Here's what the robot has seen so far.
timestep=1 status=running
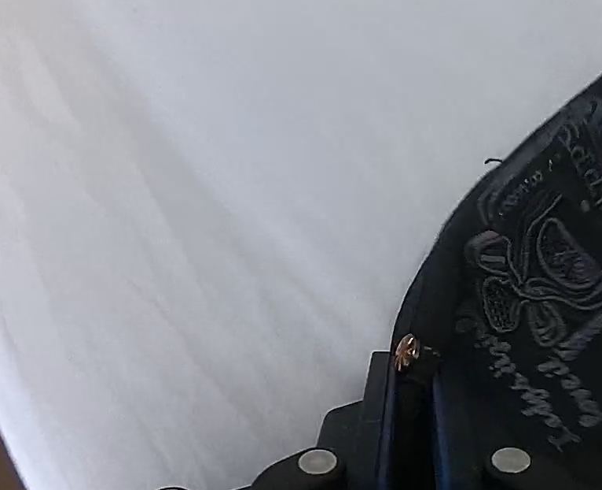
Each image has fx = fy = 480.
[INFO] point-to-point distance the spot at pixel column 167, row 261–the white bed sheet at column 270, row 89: 71 mm
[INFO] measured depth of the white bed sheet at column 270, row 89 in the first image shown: 173 mm
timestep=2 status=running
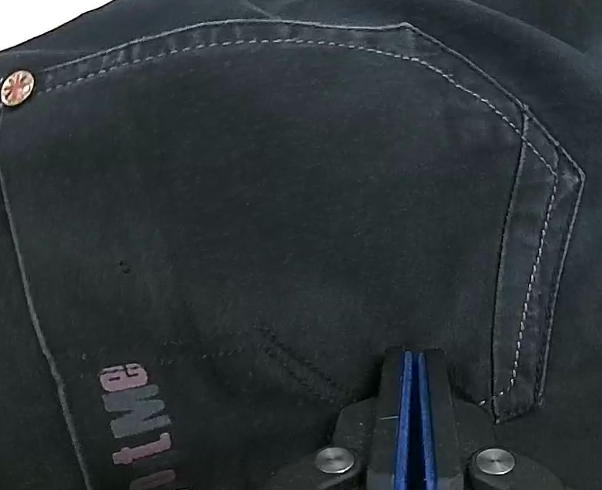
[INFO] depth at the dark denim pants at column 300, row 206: 113 mm
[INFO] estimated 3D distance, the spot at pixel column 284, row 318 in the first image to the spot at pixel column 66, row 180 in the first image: 109 mm
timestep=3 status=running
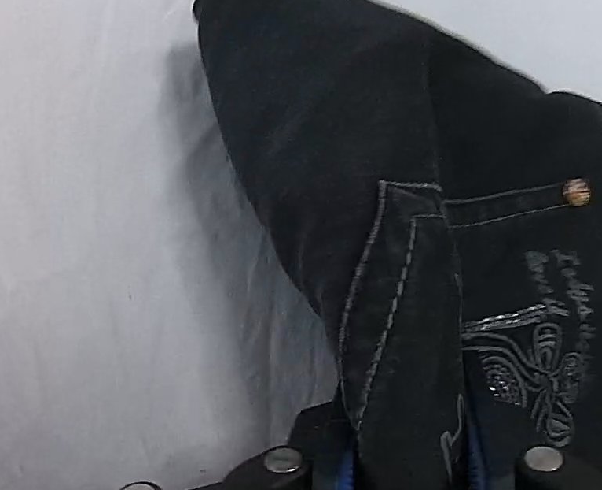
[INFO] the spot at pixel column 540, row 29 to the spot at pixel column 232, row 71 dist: 192 mm
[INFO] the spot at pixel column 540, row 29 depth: 225 mm
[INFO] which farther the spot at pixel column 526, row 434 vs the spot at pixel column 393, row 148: the spot at pixel column 393, row 148
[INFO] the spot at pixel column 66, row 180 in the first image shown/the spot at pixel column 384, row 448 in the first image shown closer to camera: the spot at pixel column 384, row 448 in the first image shown
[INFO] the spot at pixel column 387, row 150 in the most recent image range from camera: 107 mm
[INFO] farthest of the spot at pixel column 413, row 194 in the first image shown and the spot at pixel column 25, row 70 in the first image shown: the spot at pixel column 25, row 70 in the first image shown
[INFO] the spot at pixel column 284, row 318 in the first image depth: 145 mm
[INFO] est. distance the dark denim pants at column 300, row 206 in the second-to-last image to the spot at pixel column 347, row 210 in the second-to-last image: 11 mm
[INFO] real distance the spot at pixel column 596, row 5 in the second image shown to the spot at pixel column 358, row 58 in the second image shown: 125 mm
